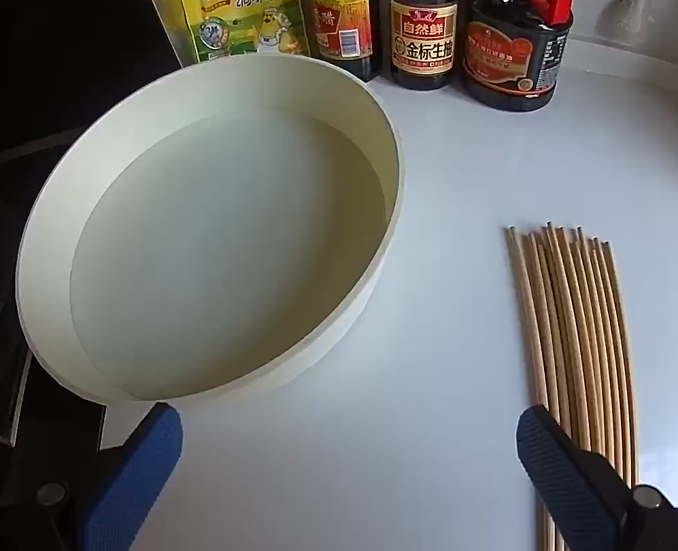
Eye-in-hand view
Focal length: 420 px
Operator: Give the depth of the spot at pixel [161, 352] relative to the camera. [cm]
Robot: 26.0cm
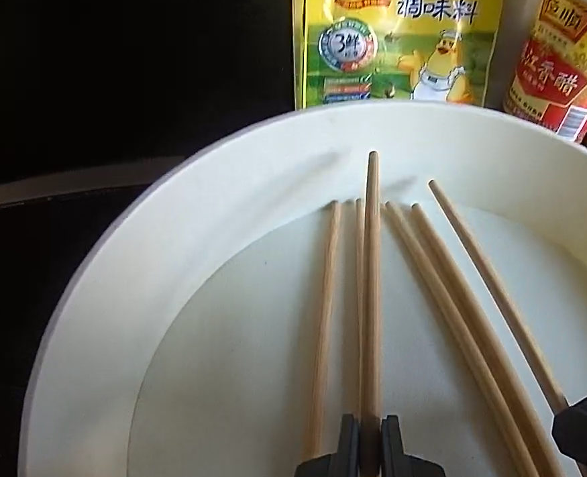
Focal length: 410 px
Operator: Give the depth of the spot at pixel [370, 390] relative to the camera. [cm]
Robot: 12.5cm
